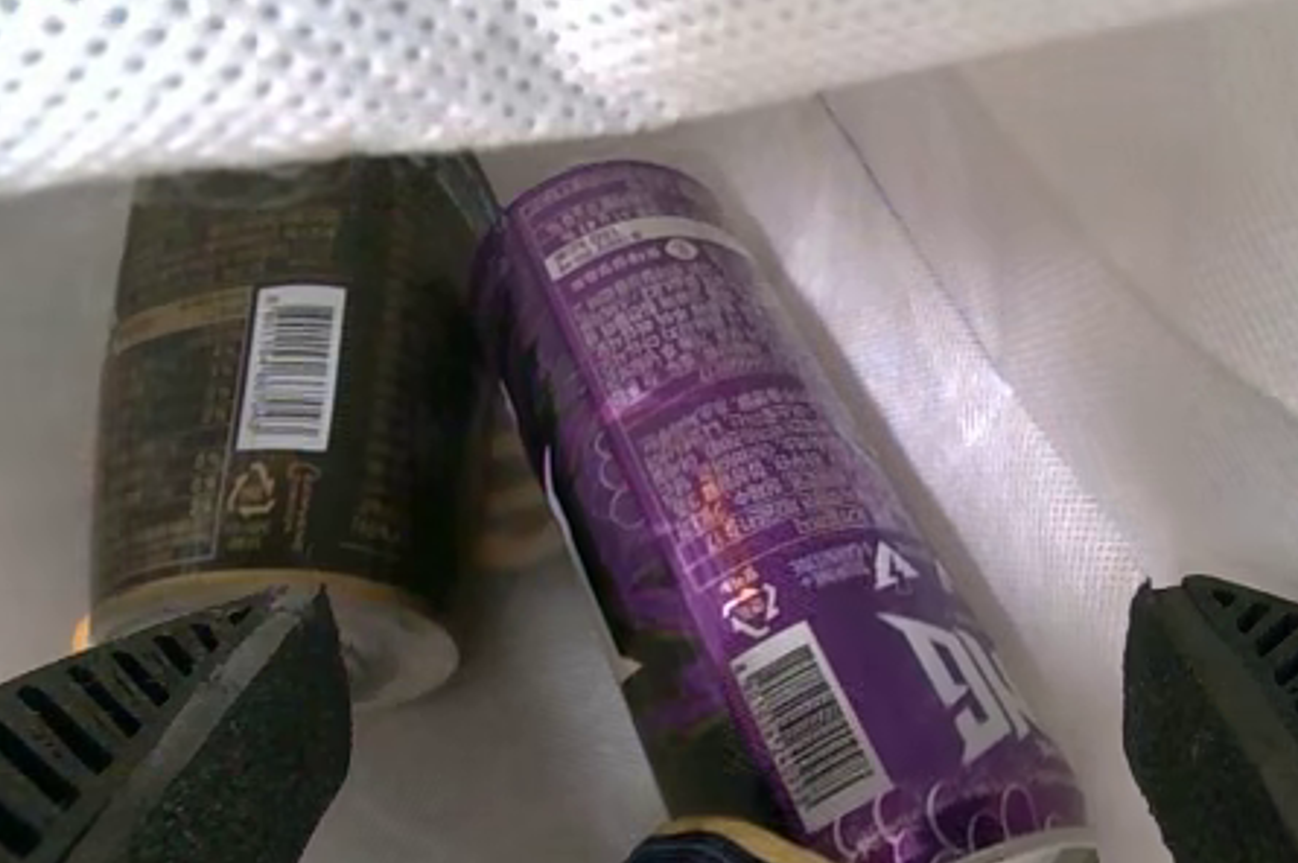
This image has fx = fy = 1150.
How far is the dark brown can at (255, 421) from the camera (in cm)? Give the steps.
Real size ~ 6.7 cm
Edges: (100, 412), (478, 435)
Size in the image = sqrt((478 - 100)**2 + (435 - 412)**2) = 379 px
Distance = focal length * real size / size in the image = 1150 * 6.7 / 379 = 20.3 cm
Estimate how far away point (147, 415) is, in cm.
20.1
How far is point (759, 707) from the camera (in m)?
0.156
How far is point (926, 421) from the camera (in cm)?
21.6
